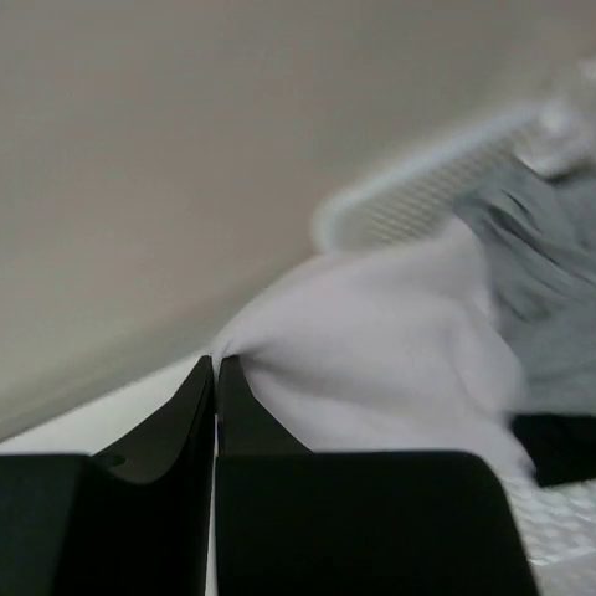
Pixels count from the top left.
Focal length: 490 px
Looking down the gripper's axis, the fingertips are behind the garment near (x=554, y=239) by 0.202 metres.
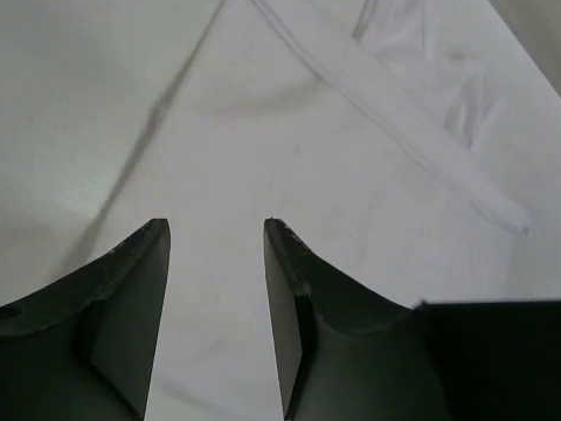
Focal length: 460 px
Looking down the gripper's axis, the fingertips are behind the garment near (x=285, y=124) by 0.125 metres.
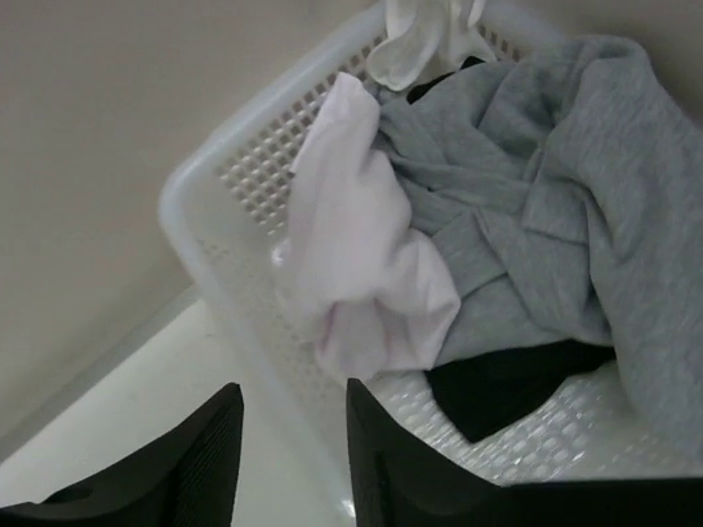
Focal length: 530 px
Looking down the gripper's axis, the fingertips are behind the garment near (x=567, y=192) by 0.146 metres.
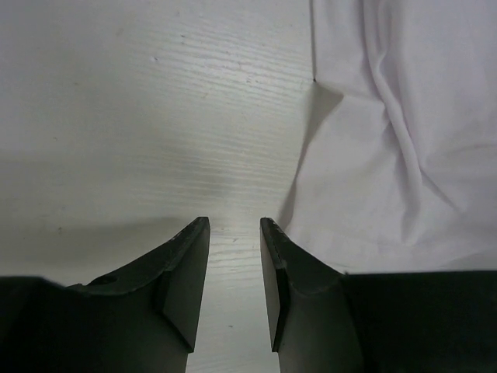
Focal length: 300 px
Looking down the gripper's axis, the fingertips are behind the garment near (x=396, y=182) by 0.069 metres.
